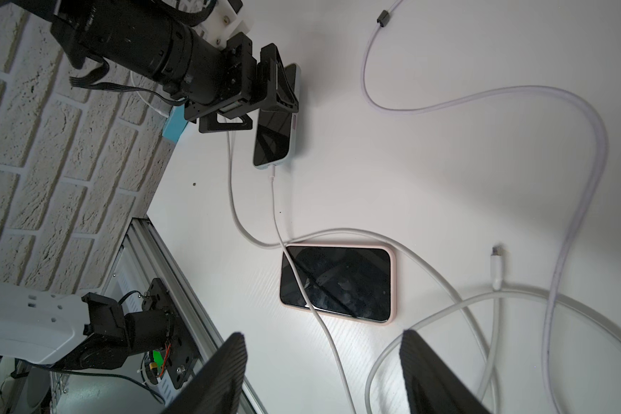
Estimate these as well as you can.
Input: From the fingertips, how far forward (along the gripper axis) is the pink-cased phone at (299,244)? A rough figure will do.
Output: 8 in or so.
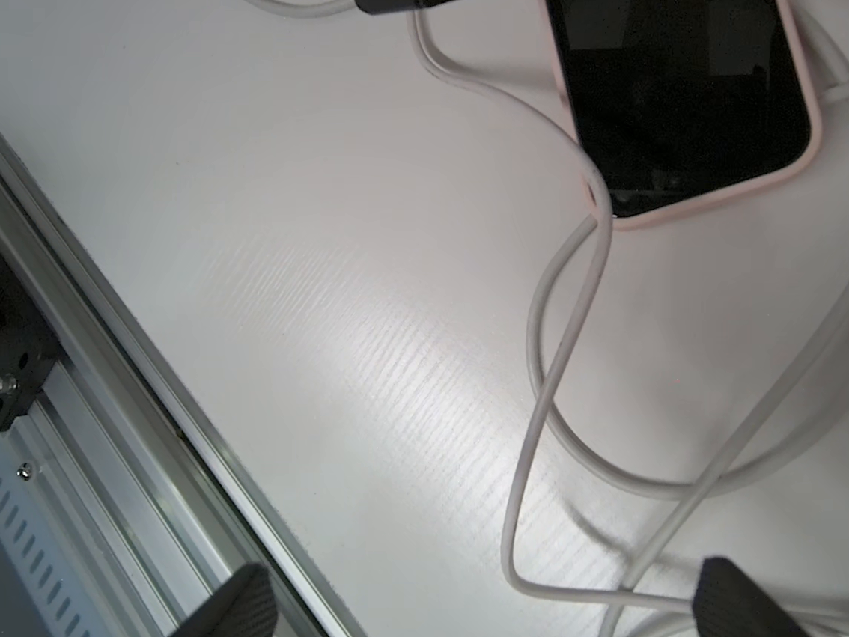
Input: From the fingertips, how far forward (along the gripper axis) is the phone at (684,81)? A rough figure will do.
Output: 5 in or so.
